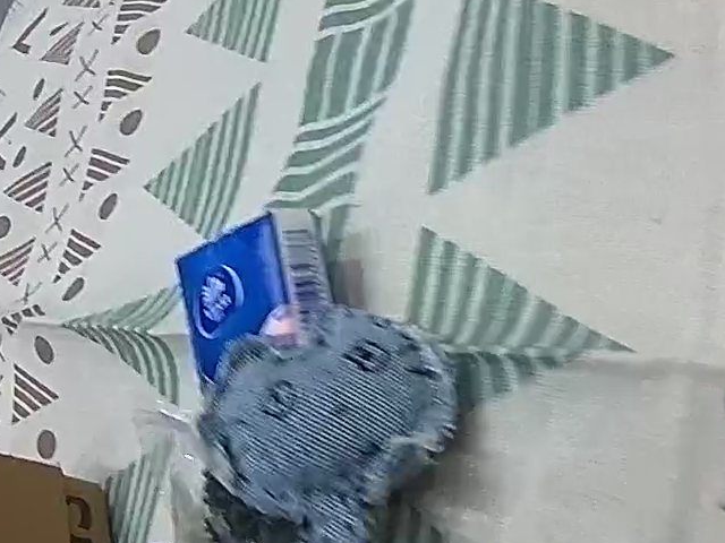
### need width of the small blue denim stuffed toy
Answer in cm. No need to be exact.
I'd estimate 6 centimetres.

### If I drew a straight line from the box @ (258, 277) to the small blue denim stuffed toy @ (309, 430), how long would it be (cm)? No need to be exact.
I'd say 5 centimetres.

